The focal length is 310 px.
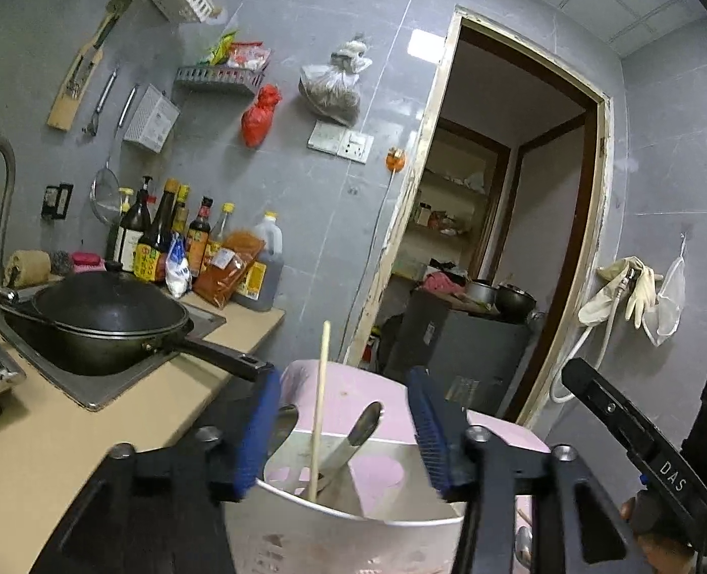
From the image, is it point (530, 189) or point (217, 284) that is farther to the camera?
point (530, 189)

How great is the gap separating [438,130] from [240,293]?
196.5 centimetres

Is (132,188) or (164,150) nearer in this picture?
(132,188)

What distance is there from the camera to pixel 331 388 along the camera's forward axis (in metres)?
0.460

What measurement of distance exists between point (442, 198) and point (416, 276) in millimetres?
621

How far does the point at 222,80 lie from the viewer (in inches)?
26.32

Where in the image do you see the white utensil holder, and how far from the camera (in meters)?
(339, 549), 0.108 meters

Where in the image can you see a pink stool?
(505,433)

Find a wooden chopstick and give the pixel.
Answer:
(321,399)

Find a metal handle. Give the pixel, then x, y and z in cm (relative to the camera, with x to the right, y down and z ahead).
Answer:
(362, 429), at (0.6, 8.3, 16.7)

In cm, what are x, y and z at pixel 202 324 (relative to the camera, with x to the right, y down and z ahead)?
(-29.8, 7.2, 55.7)

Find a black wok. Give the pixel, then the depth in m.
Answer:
(106,318), 0.339 m

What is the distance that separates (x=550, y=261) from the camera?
52.32 inches

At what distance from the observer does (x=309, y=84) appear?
2.266 feet

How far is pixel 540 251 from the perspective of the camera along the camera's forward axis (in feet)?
4.729

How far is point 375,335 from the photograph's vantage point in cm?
198.6

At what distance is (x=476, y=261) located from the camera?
2.077 m

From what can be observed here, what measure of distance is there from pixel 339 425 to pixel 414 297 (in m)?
1.361

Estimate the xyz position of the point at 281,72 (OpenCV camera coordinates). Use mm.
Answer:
(-214, -664, 772)

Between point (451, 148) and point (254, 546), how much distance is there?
8.072ft

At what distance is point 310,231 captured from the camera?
2.761 ft

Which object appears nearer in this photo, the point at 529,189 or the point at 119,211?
the point at 119,211
